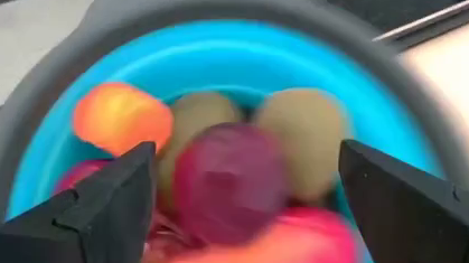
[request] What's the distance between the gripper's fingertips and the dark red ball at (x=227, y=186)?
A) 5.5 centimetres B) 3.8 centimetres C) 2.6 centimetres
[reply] C
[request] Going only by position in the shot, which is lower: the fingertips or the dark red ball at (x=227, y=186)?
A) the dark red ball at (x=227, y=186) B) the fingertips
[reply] A
